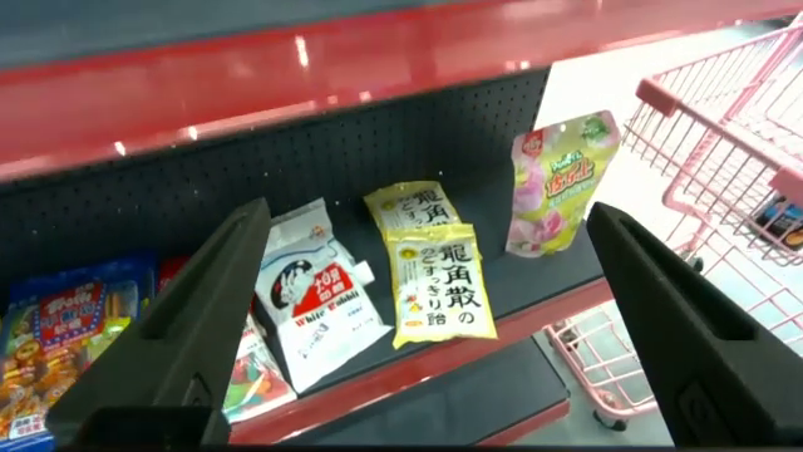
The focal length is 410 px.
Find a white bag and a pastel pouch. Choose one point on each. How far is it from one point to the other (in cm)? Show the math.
White bag: at (314, 301), depth: about 51.9 cm
Pastel pouch: at (561, 182), depth: about 54.6 cm
Gap in the image plane: about 35.8 cm
Depth gap = 54.6 - 51.9 = 2.7 cm
Distance = sqrt(gap in the image plane^2 + depth gap^2) = sqrt(35.8^2 + 2.7^2) = 35.9 cm
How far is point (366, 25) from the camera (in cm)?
20.0
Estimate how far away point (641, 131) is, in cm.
62.3
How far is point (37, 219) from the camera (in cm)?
50.6
